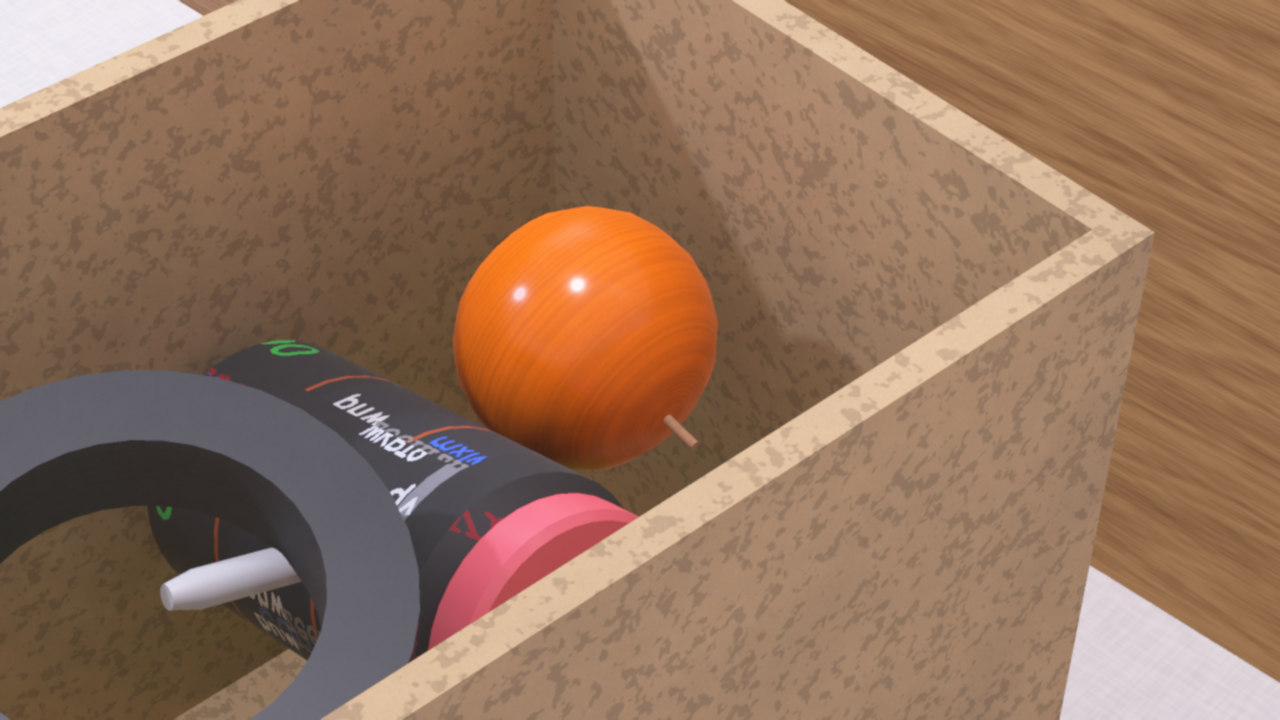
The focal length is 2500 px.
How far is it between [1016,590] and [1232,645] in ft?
2.070

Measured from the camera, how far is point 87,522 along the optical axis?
645 millimetres

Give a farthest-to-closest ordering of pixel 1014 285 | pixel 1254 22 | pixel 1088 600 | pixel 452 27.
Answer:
pixel 1254 22, pixel 1088 600, pixel 452 27, pixel 1014 285

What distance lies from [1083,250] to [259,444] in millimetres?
180

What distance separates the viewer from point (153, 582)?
2.218 feet

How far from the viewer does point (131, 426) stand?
1.744 feet

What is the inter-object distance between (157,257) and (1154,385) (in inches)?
24.72

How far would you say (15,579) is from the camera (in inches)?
25.13

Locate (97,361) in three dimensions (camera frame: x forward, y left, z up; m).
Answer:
(0.617, 0.134, 0.000)

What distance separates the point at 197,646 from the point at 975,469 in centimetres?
26.2

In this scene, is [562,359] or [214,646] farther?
[214,646]

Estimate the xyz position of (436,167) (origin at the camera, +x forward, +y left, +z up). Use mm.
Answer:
(665, 54, 51)

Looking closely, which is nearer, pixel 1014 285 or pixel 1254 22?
pixel 1014 285

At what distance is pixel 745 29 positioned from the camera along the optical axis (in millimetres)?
602

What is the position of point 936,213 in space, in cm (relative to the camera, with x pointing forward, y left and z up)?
(57.8, -6.8, 3.4)

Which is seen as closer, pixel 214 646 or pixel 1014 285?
pixel 1014 285

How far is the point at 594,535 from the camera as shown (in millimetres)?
552

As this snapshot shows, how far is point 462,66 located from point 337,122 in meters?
0.040

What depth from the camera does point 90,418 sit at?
20.93 inches

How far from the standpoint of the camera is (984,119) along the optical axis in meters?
1.122

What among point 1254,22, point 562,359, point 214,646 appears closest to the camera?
point 562,359

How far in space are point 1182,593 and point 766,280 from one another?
60.5cm

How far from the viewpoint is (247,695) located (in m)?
0.721
